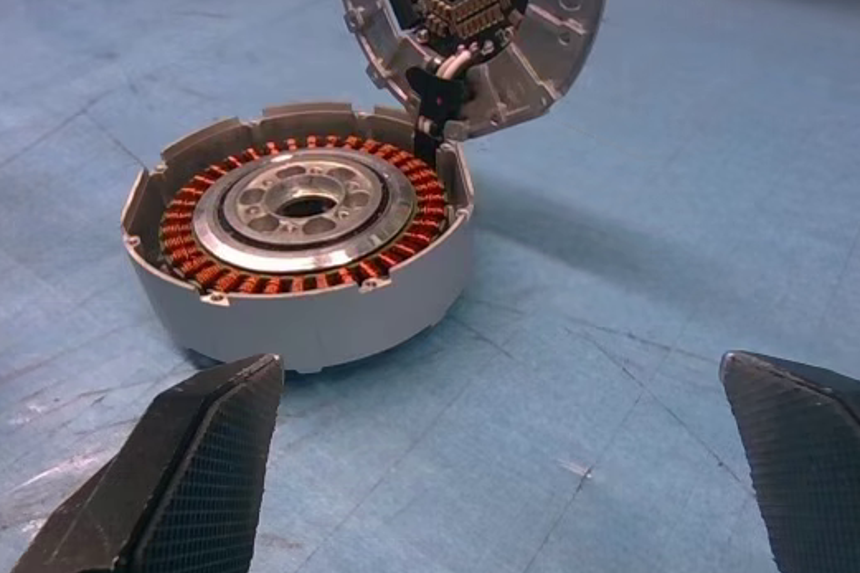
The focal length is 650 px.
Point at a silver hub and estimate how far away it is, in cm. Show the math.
Position in the image: (314, 210)
Edges: (193, 218), (414, 203)
Size in the image = √((414 - 193)² + (218 - 203)²) = 222 px
Physical size ≈ 6.2 cm
Distance = focal length × physical size / size in the image = 650 × 6.2 / 222 = 18.2 cm
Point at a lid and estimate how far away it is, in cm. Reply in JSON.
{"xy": [476, 2], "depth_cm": 17.8}
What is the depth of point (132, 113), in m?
0.28
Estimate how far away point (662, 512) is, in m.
0.15
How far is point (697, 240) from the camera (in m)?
0.22
